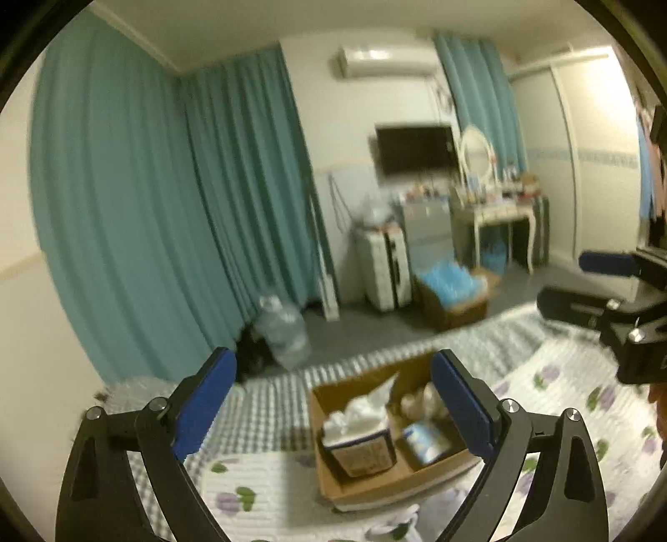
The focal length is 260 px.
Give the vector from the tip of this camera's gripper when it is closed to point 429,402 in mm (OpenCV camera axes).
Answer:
(150, 152, 210)

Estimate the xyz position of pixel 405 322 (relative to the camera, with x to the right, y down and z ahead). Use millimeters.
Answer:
(536, 308, 1779)

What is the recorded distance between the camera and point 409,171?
6.186ft

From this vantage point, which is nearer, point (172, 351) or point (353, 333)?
point (172, 351)

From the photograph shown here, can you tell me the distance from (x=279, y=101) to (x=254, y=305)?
175.2 cm

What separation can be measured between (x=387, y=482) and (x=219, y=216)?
6.644 feet

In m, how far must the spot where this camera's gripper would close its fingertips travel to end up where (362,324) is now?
1.796

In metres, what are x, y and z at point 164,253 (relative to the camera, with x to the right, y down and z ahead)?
(-0.893, -0.141, 1.169)

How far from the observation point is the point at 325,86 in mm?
1659

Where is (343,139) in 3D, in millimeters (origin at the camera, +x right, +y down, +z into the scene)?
(95, -1112, 1818)

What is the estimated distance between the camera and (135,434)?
0.163 ft

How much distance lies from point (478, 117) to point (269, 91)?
1.848 metres

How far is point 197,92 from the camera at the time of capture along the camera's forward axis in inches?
58.88

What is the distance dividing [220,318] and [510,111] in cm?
325.7

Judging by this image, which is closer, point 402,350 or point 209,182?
point 402,350

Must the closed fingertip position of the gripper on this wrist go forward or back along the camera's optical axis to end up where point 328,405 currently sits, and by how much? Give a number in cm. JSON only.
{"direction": "forward", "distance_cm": 23.8}

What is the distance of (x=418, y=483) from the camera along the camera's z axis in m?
0.210

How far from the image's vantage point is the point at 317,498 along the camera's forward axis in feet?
0.877

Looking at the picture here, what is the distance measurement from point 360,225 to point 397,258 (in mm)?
442

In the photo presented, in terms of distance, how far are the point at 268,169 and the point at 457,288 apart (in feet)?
5.308

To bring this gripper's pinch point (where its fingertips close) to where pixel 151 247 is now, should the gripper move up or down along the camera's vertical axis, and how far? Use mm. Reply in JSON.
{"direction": "up", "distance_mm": 198}

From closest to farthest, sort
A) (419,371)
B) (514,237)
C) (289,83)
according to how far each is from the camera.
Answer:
(419,371) < (289,83) < (514,237)

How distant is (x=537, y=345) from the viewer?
0.402 m

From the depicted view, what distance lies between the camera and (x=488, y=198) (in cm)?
175.7

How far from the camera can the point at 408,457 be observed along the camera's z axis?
308 millimetres

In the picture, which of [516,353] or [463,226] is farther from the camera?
[463,226]

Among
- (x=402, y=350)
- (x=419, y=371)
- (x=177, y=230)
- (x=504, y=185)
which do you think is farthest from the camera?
(x=504, y=185)
